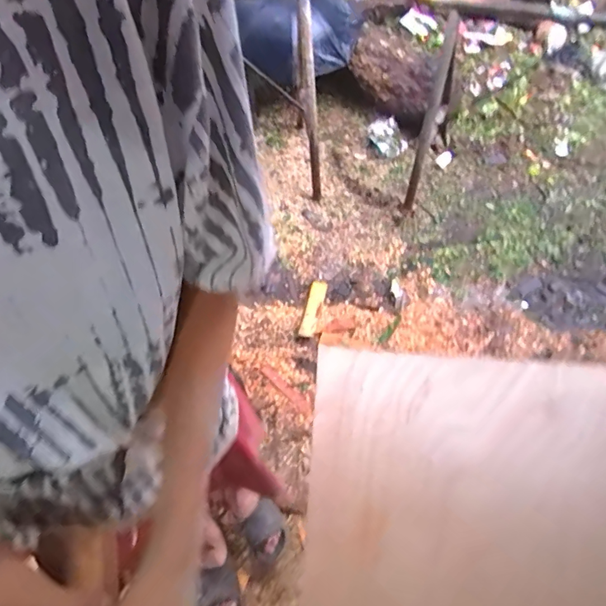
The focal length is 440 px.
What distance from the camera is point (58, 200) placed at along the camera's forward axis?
223mm

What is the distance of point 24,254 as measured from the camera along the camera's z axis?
0.235 m

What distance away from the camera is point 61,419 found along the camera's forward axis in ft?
1.094

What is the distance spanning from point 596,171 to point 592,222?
1.443ft

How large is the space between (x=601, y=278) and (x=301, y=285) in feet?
4.478

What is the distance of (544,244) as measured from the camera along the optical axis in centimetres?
202.2

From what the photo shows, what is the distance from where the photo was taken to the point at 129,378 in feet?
1.166

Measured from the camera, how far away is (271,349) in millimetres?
1807

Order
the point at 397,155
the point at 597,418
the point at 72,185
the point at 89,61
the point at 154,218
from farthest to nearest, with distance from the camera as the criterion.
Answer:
the point at 397,155
the point at 597,418
the point at 154,218
the point at 72,185
the point at 89,61

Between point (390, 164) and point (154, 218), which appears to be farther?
point (390, 164)

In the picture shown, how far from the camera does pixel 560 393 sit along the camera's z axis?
22.38 inches

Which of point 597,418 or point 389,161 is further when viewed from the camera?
point 389,161

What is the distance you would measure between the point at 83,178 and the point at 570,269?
2249mm

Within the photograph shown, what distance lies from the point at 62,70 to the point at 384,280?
74.04 inches

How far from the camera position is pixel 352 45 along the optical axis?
2.436m

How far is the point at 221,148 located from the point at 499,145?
2498 millimetres

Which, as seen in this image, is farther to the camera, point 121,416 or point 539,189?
point 539,189

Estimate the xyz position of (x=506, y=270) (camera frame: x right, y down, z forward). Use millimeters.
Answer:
(940, -148, 1997)

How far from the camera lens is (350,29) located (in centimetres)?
241.2

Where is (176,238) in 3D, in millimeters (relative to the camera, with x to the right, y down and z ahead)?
(-83, -43, 291)

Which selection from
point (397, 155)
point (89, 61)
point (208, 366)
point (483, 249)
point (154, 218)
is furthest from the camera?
point (397, 155)

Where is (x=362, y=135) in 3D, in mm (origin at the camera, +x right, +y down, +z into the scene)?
(351, -989, 2574)

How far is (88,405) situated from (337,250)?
1797 mm
